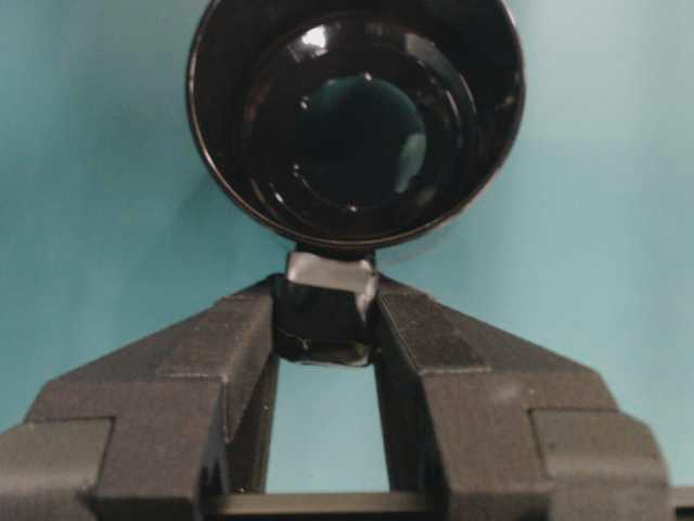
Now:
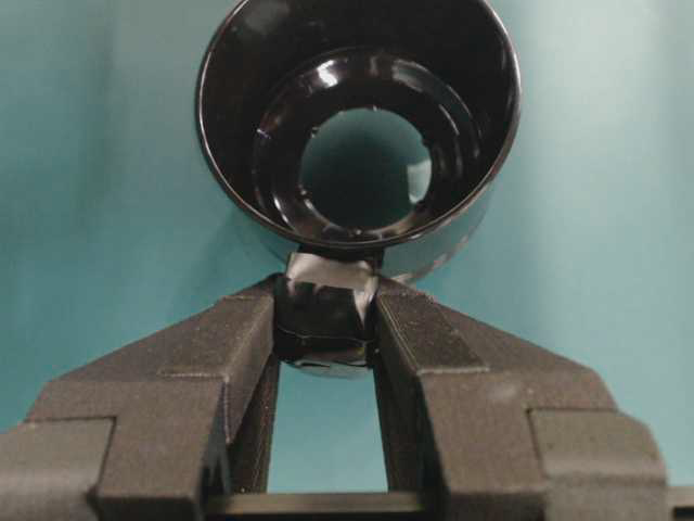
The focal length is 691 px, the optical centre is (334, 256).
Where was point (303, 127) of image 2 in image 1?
moved
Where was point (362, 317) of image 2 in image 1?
moved
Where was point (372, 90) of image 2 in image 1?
moved
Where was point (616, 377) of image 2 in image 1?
[587, 98]
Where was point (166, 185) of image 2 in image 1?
out of view
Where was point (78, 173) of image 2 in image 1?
out of view
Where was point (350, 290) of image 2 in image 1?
moved
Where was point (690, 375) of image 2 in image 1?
[652, 105]
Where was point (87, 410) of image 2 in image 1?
on the gripper
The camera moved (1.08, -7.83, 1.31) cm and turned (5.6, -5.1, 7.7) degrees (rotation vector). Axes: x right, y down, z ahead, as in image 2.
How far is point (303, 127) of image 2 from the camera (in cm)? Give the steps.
Same point in image 1: it moved, so can't triangulate
Depth ≈ 18.6 cm
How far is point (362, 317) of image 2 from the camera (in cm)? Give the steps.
Same point in image 1: it moved, so can't triangulate
Depth ≈ 12.8 cm
